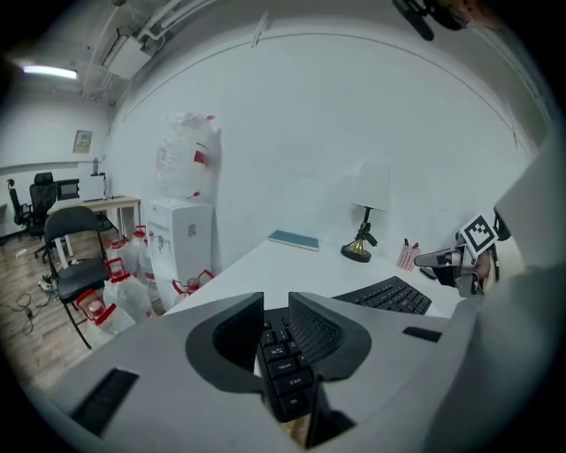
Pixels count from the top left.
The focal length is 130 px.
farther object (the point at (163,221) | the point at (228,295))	the point at (163,221)
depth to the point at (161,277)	24.0 inches
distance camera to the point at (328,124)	21.3 inches
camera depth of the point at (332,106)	20.3 inches
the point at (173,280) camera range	19.9 inches
